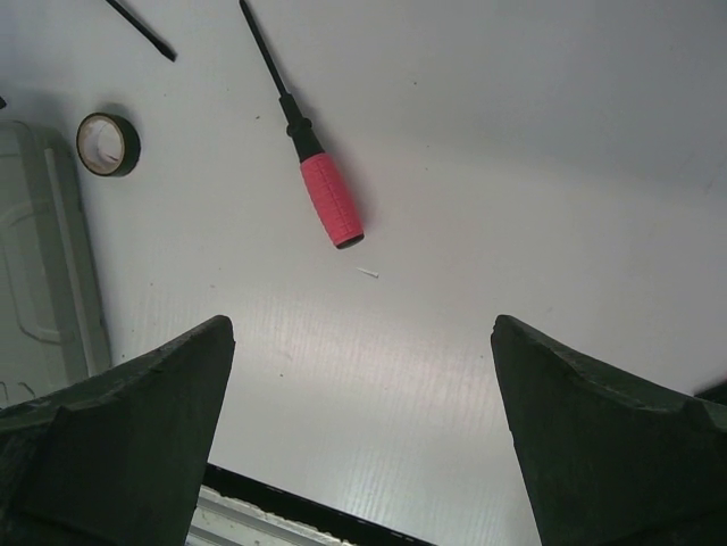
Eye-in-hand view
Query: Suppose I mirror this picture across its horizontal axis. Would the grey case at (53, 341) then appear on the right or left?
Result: left
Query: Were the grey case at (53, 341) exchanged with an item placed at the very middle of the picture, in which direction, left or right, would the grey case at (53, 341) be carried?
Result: right
